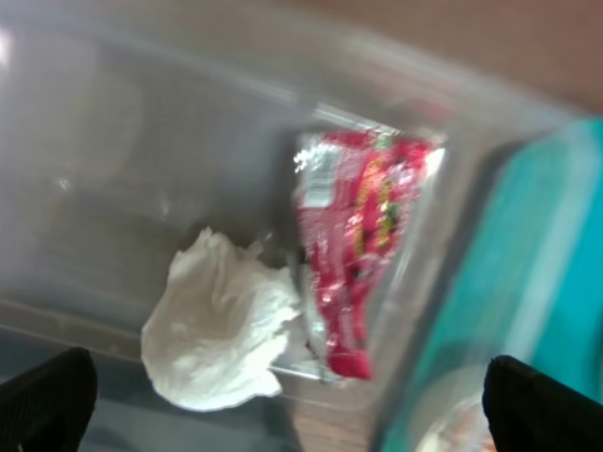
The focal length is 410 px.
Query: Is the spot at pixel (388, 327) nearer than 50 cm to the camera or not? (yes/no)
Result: Yes
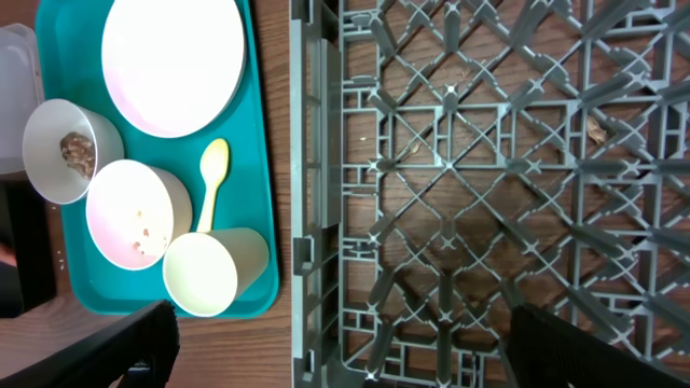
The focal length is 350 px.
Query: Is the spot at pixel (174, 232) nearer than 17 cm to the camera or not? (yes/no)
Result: No
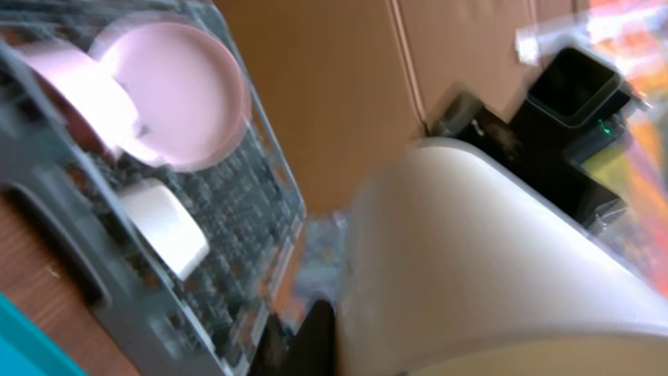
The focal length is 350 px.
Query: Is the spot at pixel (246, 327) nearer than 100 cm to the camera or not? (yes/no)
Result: Yes
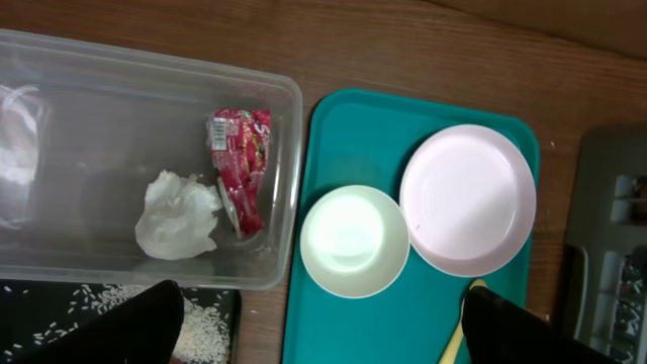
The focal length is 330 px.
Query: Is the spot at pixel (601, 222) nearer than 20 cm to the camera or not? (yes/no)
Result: No
